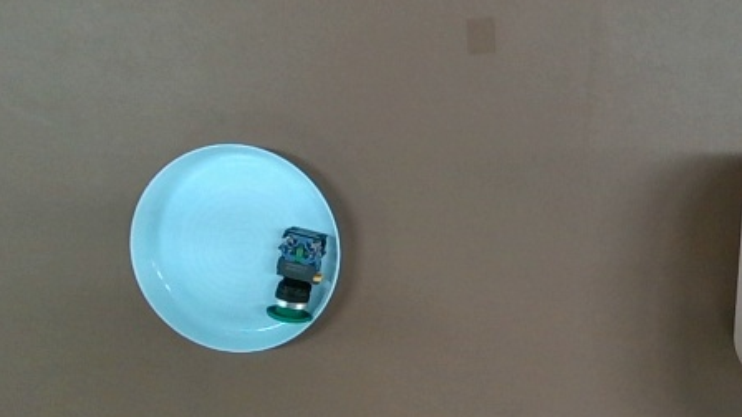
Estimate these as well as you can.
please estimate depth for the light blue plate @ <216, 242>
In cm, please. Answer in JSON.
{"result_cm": 57.2}
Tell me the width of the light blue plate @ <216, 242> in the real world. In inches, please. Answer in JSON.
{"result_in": 7.3}
